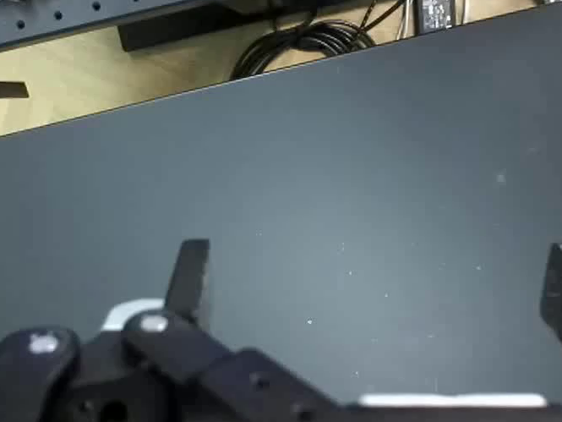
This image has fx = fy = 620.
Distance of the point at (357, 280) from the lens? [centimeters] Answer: about 51.5 cm
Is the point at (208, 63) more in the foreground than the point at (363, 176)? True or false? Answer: false
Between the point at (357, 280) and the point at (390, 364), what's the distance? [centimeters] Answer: about 7.9 cm
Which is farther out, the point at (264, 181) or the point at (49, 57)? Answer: the point at (49, 57)
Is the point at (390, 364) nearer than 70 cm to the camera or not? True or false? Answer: true
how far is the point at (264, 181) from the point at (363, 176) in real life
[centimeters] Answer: about 8.0 cm
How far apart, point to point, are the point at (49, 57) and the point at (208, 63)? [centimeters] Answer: about 36.7 cm
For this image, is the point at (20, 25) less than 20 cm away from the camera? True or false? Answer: false
